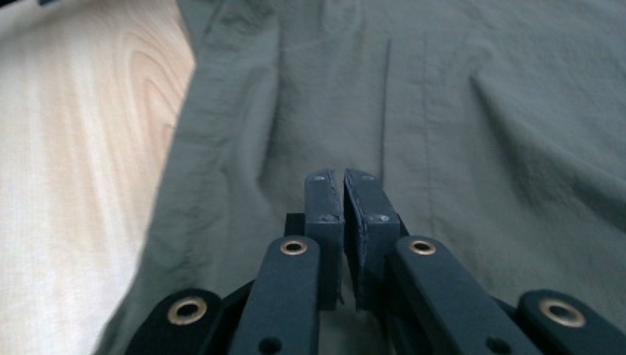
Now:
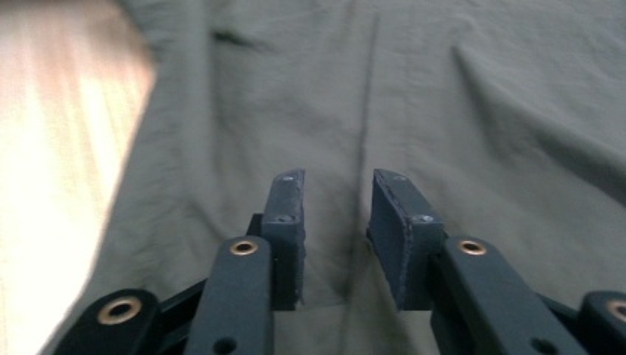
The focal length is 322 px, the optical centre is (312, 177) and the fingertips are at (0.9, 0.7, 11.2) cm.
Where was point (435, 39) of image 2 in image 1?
[452, 68]
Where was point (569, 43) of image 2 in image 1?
[597, 69]
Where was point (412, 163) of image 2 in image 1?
[435, 211]
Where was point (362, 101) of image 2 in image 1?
[378, 139]
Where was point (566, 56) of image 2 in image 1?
[592, 85]
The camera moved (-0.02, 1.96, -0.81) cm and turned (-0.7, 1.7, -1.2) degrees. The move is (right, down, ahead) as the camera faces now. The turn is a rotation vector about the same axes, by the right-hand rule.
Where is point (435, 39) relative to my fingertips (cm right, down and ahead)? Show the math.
Same point in image 1: (452, 68)
Lens distortion: small
Corrected for the turn = (452, 68) rotated by (0.7, -1.7, 1.2) degrees = (444, 68)
Shift in y = 68 - 39 = 29 px
Pixels from centre = 68 - 177 = -109 px
Depth = (focal length * move down - pixels from centre * move ahead) / shift = (322 * 1.96 - (-109) * (-0.81)) / 29 = (631.12 - 88.29) / 29 = 542.83 / 29 = 18.7 cm
Right of the camera = (x - centre x) * depth / focal length = (435 - 312) * 18.7 / 322 = 7.1 cm
Down from the camera = (y - centre y) * depth / focal length = (39 - 177) * 18.7 / 322 = -8.0 cm
Offset = (right, down, depth) - fingertips = (7.1, -8.0, 18.7) - (0.9, 0.7, 11.2) = (6.2, -8.7, 7.5) cm
Between the fingers? no
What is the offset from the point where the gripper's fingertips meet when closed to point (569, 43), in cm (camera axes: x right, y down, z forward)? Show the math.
Same point in image 1: (597, 69)
Lens distortion: small
Corrected for the turn = (597, 69) rotated by (0.7, -1.7, 1.2) degrees = (584, 73)
Shift in y = 73 - 43 = 30 px
Pixels from centre = 73 - 177 = -104 px
Depth = (focal length * move down - pixels from centre * move ahead) / shift = (322 * 1.96 - (-104) * (-0.81)) / 30 = (631.12 - 84.24) / 30 = 546.88 / 30 = 18.2 cm
Right of the camera: about 14.7 cm
Down from the camera: about -7.6 cm
Offset = (right, down, depth) - fingertips = (14.7, -7.6, 18.2) - (0.9, 0.7, 11.2) = (13.8, -8.3, 7.0) cm
Between the fingers? no
